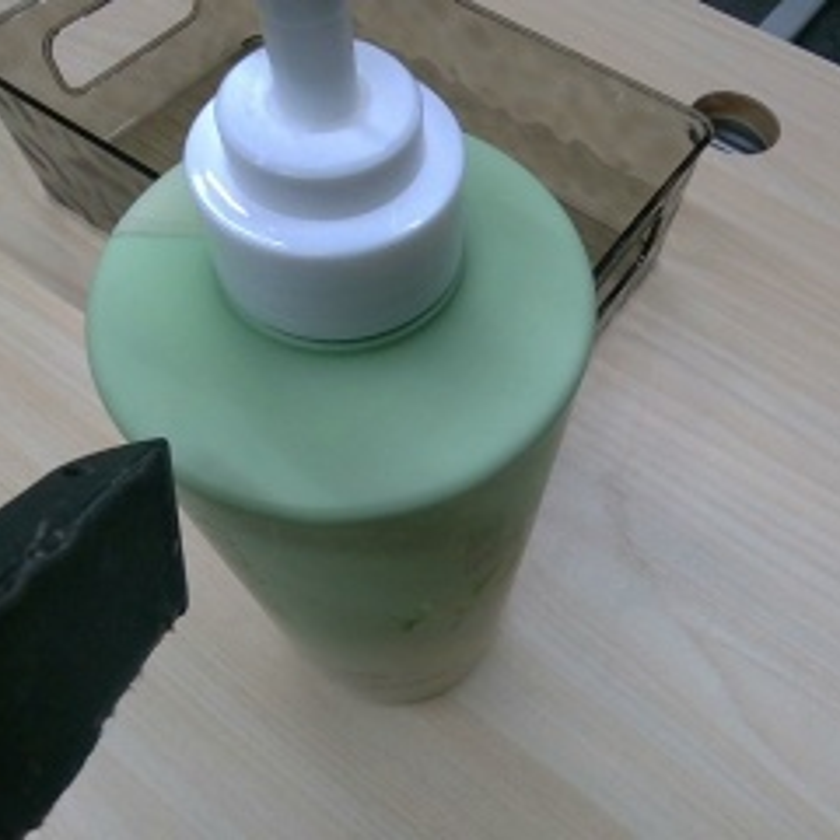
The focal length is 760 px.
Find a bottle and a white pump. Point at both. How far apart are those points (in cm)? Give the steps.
Bottle: pixel (341, 306), depth ≈ 10.0 cm
White pump: pixel (327, 141), depth ≈ 8.7 cm
Offset in the image plane ≈ 1.7 cm
Depth offset = 10.0 − 8.7 = 1.3 cm
Distance = √(offset in the image plane² + depth offset²) = √(1.7² + 1.3²) = 2.1 cm
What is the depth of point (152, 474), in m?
0.082
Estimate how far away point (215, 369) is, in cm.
11.0
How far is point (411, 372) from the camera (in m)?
0.109
